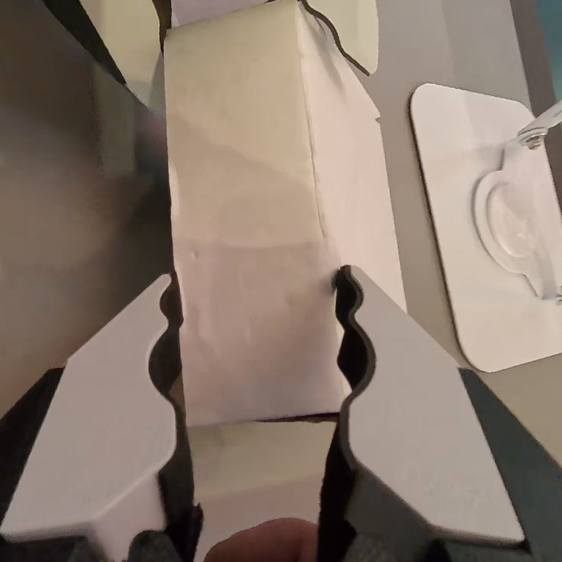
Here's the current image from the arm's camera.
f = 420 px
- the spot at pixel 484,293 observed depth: 333 millimeters
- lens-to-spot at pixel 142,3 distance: 163 millimeters
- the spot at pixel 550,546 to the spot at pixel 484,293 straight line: 299 millimeters
